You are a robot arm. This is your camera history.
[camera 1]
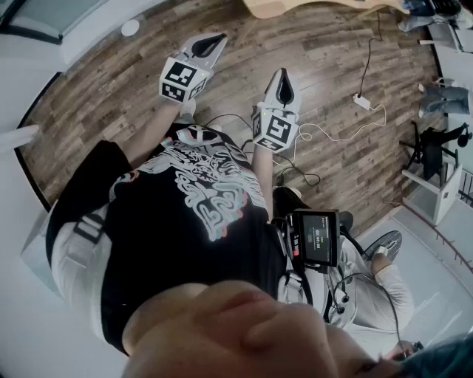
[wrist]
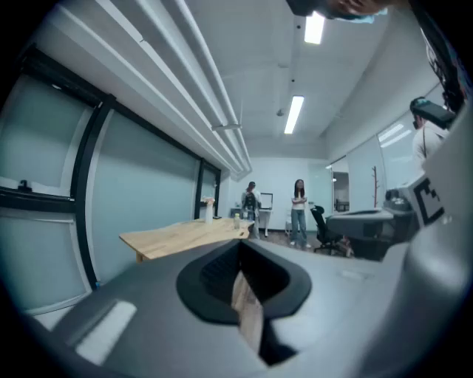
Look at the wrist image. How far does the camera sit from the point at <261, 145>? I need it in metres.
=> 4.01 metres
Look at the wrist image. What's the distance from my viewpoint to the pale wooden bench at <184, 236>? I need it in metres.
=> 0.80 metres
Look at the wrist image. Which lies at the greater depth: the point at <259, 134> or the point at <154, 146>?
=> The point at <259, 134>
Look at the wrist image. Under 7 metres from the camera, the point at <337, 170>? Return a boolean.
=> True
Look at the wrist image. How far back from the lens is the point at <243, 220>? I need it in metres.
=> 1.62 metres
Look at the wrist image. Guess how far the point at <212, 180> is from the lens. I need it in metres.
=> 2.78 metres
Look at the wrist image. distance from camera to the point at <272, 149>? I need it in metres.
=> 3.91 metres
